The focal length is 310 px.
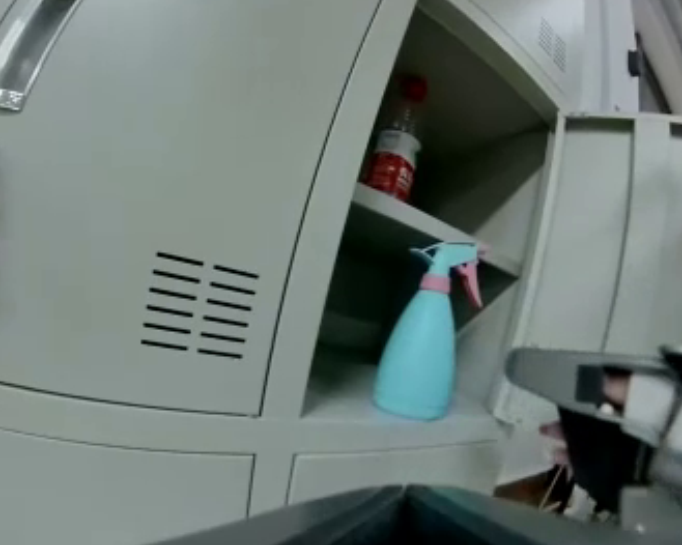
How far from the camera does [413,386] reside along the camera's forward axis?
272 millimetres

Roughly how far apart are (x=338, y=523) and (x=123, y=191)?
0.672ft

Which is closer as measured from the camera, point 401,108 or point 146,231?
point 146,231

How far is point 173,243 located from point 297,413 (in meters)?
0.143

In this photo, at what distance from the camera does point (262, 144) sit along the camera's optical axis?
20.7 cm

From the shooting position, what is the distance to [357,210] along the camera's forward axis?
1.001 ft

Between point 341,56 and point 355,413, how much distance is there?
0.950ft

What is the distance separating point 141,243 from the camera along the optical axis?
181mm

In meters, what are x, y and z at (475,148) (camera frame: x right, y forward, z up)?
(0.235, 0.529, 0.233)

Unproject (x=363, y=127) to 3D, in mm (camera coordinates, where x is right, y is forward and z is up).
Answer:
(15, 234, 111)

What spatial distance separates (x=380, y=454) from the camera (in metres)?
0.245

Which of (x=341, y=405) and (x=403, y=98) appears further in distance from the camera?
(x=403, y=98)

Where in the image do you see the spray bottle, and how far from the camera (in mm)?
(419, 357), 278 mm

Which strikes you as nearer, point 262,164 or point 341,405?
point 262,164

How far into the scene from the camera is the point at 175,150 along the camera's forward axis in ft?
0.614

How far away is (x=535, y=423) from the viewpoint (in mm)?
278

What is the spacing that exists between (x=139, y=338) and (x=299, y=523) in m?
0.162

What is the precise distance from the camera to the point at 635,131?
0.268 metres
